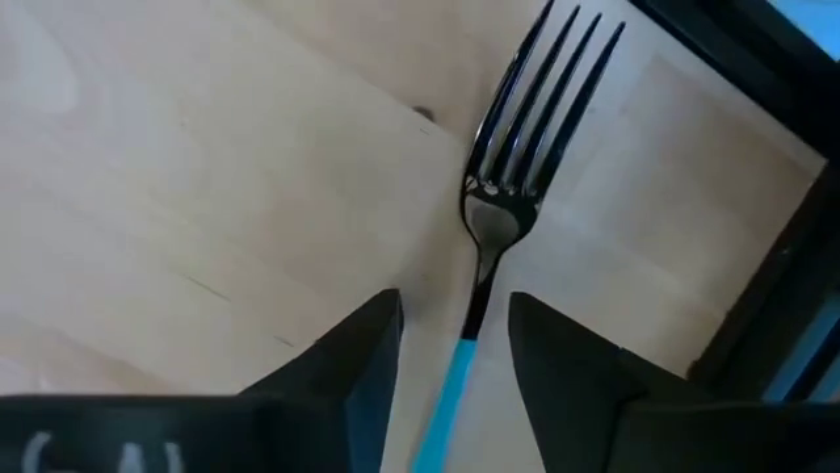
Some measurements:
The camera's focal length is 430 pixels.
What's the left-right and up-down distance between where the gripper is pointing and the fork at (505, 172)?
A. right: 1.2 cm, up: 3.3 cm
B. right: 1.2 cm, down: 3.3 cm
A.
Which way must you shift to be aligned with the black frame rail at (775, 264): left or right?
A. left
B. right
B.
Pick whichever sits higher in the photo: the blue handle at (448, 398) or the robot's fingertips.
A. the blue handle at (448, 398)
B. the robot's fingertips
B.
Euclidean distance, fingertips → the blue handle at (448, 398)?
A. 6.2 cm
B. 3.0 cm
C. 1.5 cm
B.
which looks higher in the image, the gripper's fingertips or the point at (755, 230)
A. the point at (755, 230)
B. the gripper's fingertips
A.
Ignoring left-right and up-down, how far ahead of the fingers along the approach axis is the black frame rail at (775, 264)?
1.9 cm
